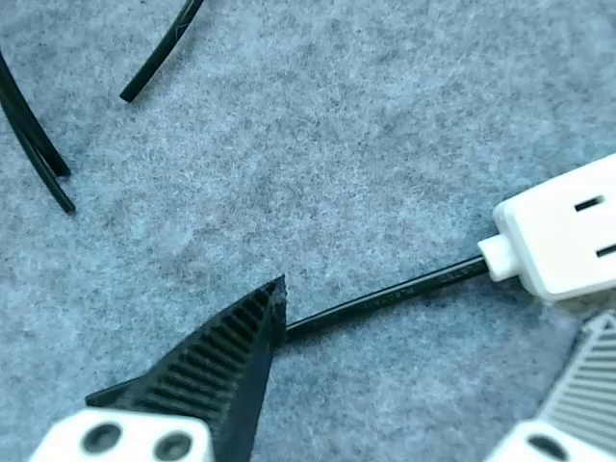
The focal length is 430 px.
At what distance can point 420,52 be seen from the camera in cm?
13.1

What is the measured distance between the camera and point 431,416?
4.98 inches

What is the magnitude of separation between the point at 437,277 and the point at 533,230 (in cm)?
2.8

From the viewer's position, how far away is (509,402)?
123 millimetres

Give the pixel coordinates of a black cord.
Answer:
(385,298)

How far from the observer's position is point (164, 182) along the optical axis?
0.469ft

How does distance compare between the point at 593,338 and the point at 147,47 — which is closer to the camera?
the point at 593,338

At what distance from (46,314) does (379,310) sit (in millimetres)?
112

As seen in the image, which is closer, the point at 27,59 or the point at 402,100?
the point at 402,100

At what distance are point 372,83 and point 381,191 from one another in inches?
1.30

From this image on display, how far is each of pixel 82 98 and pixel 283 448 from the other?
132 millimetres

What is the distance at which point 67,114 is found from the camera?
0.150 m

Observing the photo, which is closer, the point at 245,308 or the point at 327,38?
the point at 245,308

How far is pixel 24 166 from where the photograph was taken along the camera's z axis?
6.00 inches

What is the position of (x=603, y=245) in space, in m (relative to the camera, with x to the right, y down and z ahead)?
(0.071, 0.004, 0.104)

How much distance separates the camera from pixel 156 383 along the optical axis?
0.078 m

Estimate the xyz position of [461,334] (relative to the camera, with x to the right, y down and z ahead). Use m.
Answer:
(0.045, 0.030, 0.126)

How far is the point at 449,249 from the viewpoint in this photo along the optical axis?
12.8 cm
